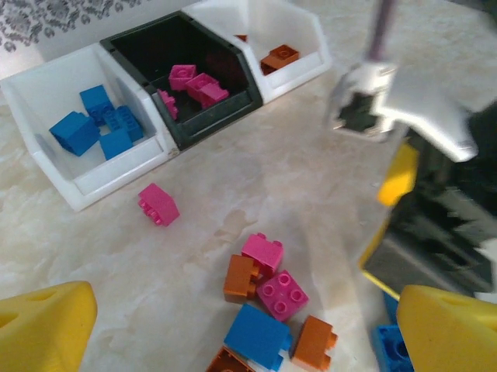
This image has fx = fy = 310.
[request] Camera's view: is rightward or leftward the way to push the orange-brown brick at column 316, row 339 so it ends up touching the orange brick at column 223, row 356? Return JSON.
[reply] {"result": "leftward"}
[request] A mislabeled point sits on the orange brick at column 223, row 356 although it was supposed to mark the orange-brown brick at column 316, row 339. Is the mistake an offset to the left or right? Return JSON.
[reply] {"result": "left"}
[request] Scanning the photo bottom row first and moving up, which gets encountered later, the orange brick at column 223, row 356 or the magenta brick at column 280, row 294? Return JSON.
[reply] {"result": "the magenta brick"}
